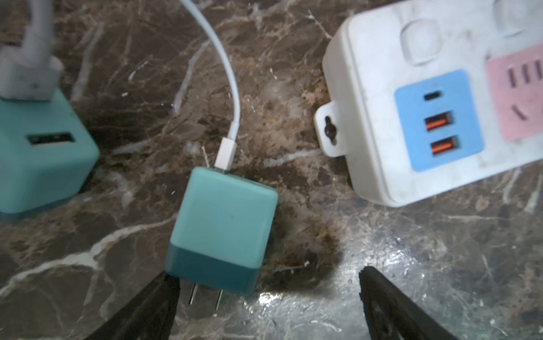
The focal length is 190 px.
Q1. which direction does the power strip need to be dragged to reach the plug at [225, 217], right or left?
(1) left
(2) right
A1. (1) left

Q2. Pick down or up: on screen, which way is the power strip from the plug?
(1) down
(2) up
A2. (2) up

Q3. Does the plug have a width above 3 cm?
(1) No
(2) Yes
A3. (2) Yes

